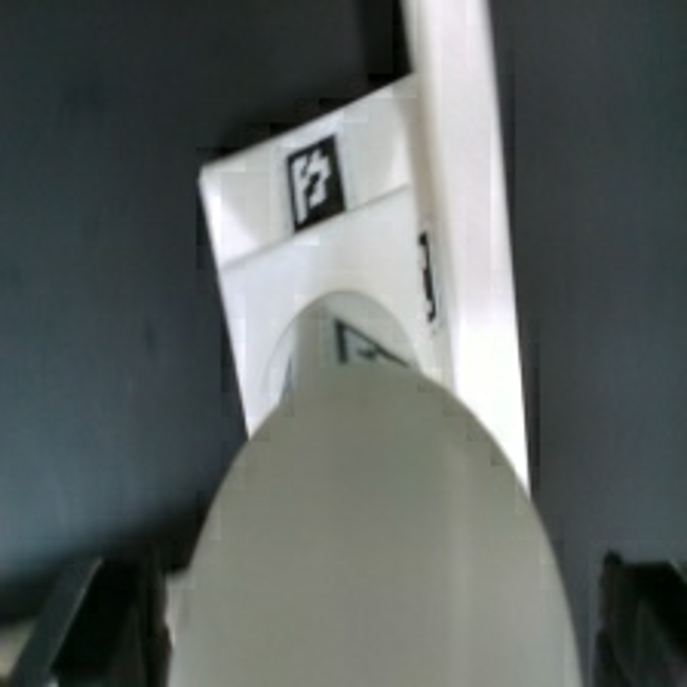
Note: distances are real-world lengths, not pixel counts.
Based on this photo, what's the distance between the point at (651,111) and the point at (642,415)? The actual distance between the point at (651,111) and the point at (642,415) is close to 7.4 cm.
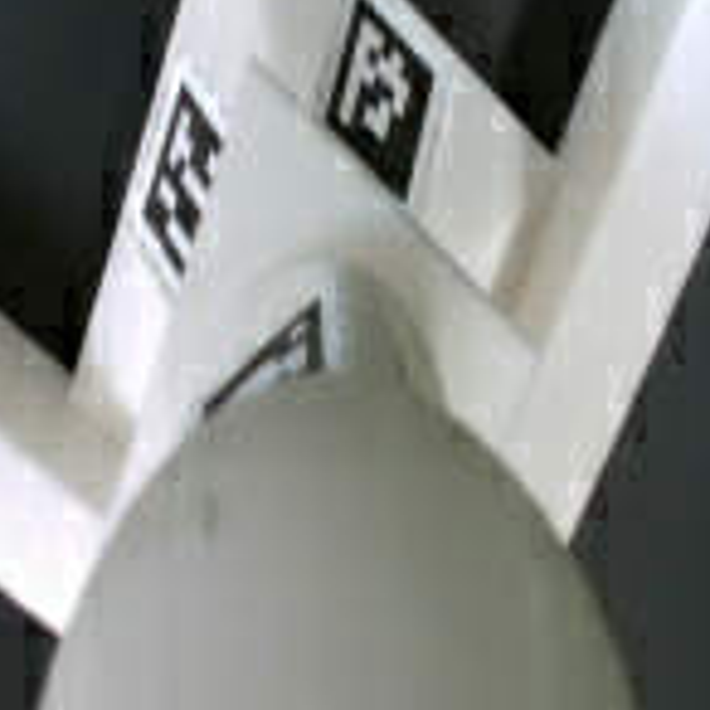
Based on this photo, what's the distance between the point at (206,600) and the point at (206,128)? The actual distance between the point at (206,600) and the point at (206,128) is close to 11.6 cm.
